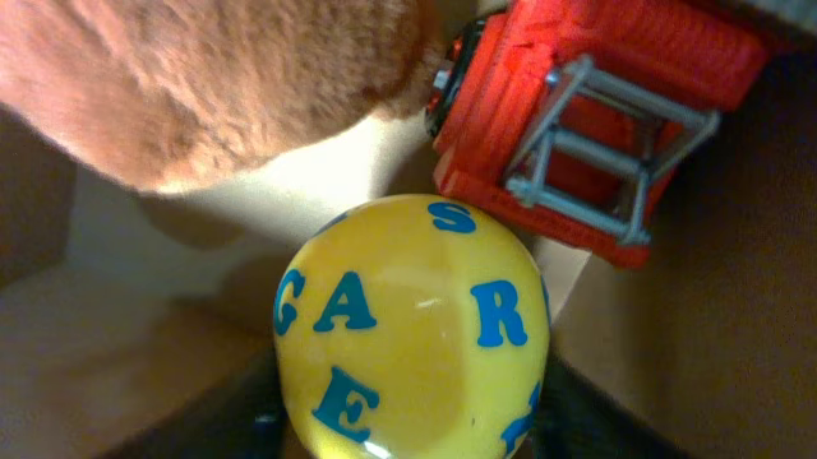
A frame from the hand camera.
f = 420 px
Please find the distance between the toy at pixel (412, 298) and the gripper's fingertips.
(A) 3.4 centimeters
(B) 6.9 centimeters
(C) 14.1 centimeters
(A)
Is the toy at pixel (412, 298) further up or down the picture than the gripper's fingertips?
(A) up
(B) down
(A)
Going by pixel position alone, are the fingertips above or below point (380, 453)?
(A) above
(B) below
(A)
